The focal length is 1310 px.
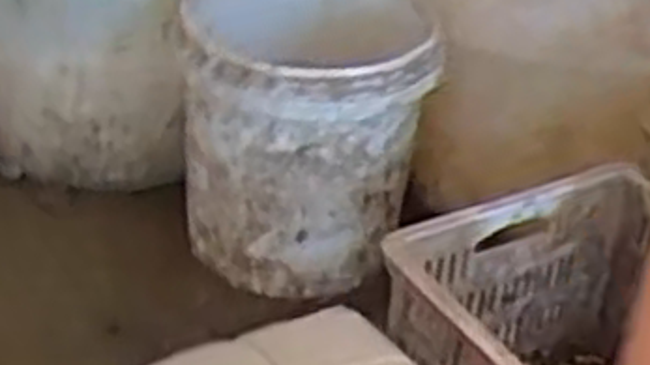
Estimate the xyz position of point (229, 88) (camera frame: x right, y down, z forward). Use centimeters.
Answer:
(-10.7, -10.4, 145.4)

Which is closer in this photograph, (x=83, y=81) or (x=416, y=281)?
(x=416, y=281)

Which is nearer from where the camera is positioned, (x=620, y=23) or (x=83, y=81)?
(x=620, y=23)

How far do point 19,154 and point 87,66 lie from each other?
0.18 m

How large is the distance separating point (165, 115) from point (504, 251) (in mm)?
546

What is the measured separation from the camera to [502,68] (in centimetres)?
153.5

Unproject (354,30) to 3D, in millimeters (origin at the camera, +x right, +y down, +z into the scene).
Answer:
(39, -199, 1710)

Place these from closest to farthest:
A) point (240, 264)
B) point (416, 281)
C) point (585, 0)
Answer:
point (416, 281) < point (585, 0) < point (240, 264)

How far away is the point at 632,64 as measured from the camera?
5.067 ft

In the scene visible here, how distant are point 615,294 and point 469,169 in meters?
0.32

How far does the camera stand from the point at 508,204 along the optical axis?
4.326ft

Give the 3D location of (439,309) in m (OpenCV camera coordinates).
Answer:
(0.106, 0.118, 1.229)

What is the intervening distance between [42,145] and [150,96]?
17.6 centimetres

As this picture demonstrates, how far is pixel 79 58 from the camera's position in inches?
66.36

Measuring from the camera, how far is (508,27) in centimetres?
148.0

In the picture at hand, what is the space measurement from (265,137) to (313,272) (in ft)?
0.72

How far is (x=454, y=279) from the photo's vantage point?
134.6 centimetres

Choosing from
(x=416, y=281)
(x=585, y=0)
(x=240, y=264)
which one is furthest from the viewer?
(x=240, y=264)

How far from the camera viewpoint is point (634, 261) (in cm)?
141.6

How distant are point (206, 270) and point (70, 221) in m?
0.22

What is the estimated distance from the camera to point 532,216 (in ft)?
4.41

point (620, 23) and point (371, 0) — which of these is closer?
point (620, 23)

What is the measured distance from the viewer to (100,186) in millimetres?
1768
